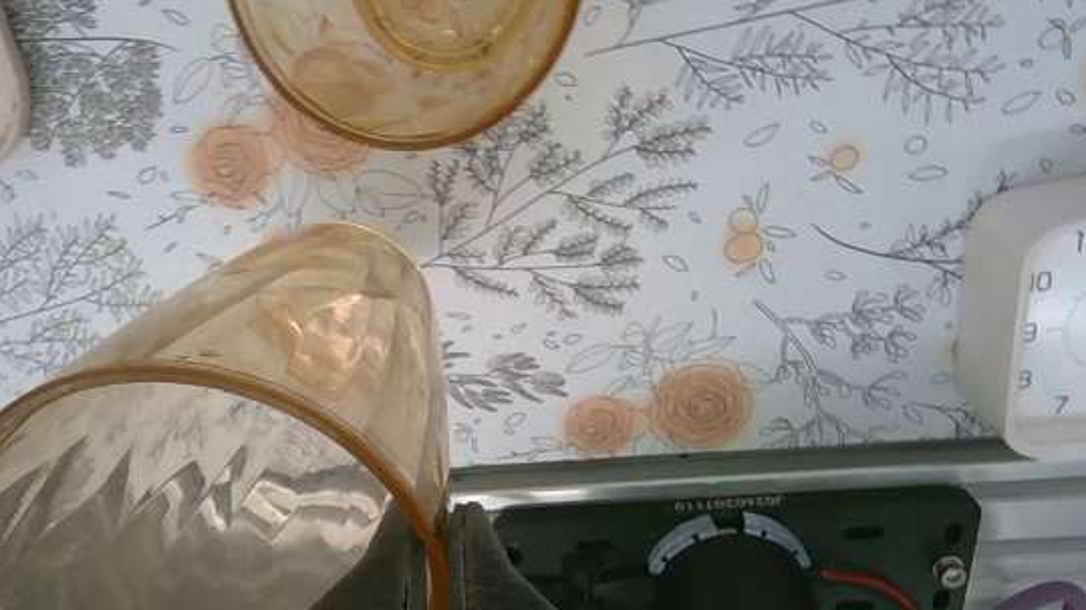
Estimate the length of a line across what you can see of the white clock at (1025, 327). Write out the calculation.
Actual size ≈ 8.9 cm
Edge pixels: (1025, 188), (1025, 453)
Size in pixels = 453 − 188 = 265 px
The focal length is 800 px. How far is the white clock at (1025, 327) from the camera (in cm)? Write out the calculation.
Depth = focal length × actual size ÷ size in pixels = 800 × 8.9 ÷ 265 = 26.9 cm
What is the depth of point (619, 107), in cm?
26.8
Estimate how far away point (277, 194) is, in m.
0.295
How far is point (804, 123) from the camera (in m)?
0.264
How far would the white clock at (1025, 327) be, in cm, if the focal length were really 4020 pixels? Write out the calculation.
Depth = focal length × actual size ÷ size in pixels = 4020 × 8.9 ÷ 265 = 135.0 cm
